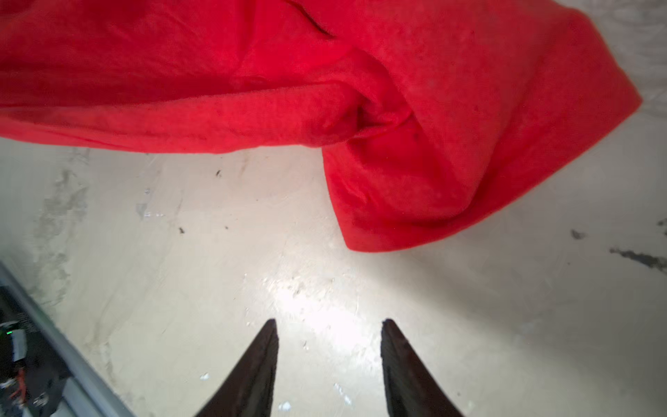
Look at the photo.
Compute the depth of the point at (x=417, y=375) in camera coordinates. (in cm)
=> 6.7cm
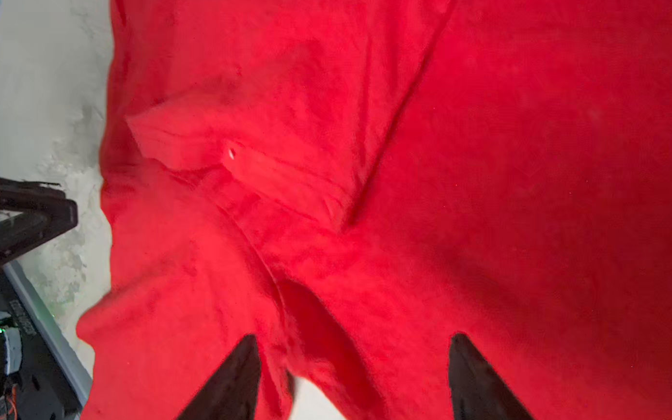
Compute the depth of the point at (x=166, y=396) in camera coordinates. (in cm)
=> 23.2cm
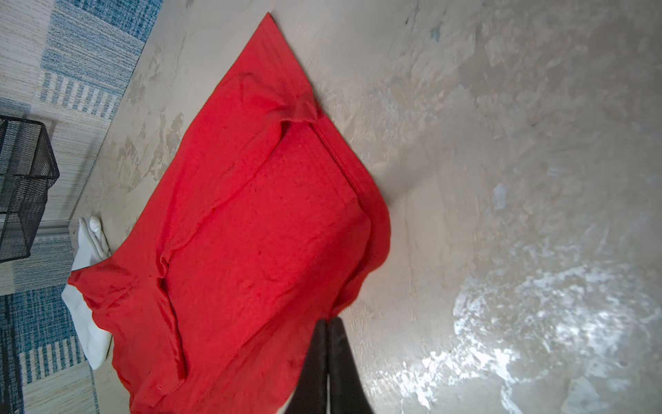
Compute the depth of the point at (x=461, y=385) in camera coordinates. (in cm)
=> 16.2cm
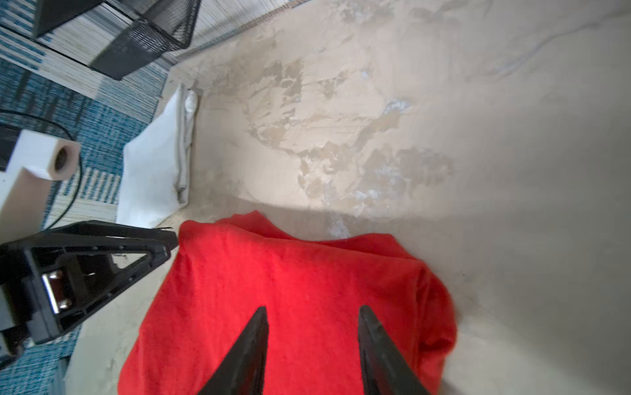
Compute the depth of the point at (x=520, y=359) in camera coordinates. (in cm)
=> 10.6cm
